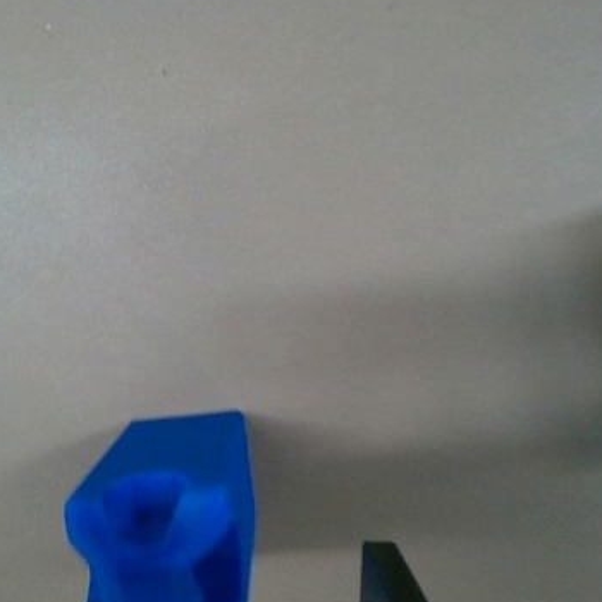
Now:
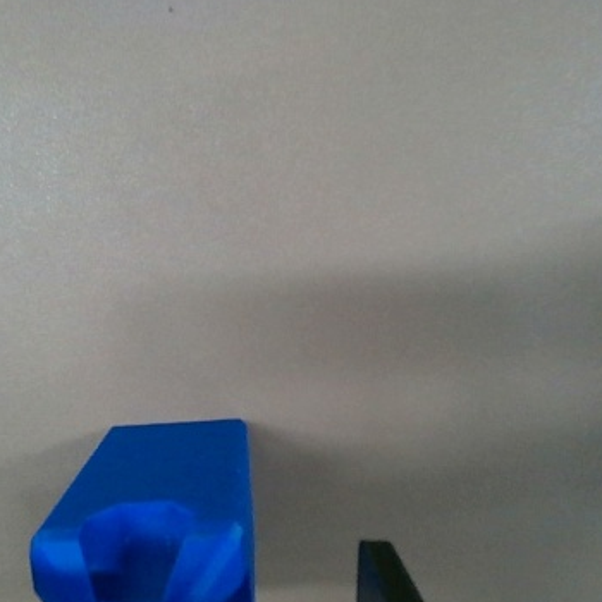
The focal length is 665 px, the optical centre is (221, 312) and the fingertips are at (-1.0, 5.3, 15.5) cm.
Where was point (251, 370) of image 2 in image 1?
[246, 369]
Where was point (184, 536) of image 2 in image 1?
[182, 496]
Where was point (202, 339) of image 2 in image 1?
[202, 345]
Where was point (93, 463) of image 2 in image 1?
[115, 447]
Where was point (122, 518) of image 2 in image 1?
[135, 485]
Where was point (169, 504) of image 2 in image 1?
[172, 475]
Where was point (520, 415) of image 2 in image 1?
[480, 398]
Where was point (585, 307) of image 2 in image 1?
[527, 303]
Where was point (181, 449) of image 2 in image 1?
[185, 435]
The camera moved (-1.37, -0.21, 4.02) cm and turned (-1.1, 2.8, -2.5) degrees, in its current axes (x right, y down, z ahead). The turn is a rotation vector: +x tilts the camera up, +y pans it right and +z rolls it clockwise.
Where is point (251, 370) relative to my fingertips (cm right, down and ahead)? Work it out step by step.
Same point in image 1: (246, 369)
Lens distortion: small
With the camera's turn undone = (246, 369) rotated by (1.1, -2.8, 2.5) degrees = (211, 356)
Parallax in x = 211 - 251 = -40 px
Pixels from centre = 211 - 221 = -10 px
Depth = (focal length * move right - pixels from centre * move ahead) / parallax = (665 * (-1.37) - (-10) * 4.02) / (-40) = (-911.05 - (-40.2)) / (-40) = -870.85 / (-40) = 21.8 cm
Right of the camera = (x - centre x) * depth / focal length = (251 - 221) * 21.8 / 665 = 1.0 cm
Down from the camera = (y - centre y) * depth / focal length = (370 - 312) * 21.8 / 665 = 1.9 cm
Offset = (right, down, depth) - fingertips = (1.0, 1.9, 21.8) - (-1.0, 5.3, 15.5) = (2.0, -3.4, 6.3) cm
Would the fingertips close on that exact spot? no
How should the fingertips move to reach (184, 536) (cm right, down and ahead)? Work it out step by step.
Same point in image 1: (182, 496)
Lens distortion: small
With the camera's turn undone = (182, 496) rotated by (1.1, -2.8, 2.5) degrees = (142, 481)
Parallax in y = 481 - 536 = -55 px
Pixels from centre = 481 - 312 = 169 px
Depth = (focal length * move down - pixels from centre * move ahead) / parallax = (665 * (-0.21) - 169 * 4.02) / (-55) = (-139.65 - 679.38) / (-55) = -819.03 / (-55) = 14.9 cm
Right of the camera = (x - centre x) * depth / focal length = (184 - 221) * 14.9 / 665 = -0.8 cm
Down from the camera = (y - centre y) * depth / focal length = (536 - 312) * 14.9 / 665 = 5.0 cm
Offset = (right, down, depth) - fingertips = (-0.8, 5.0, 14.9) - (-1.0, 5.3, 15.5) = (0.2, -0.3, -0.6) cm
Would the fingertips close on that exact spot? yes
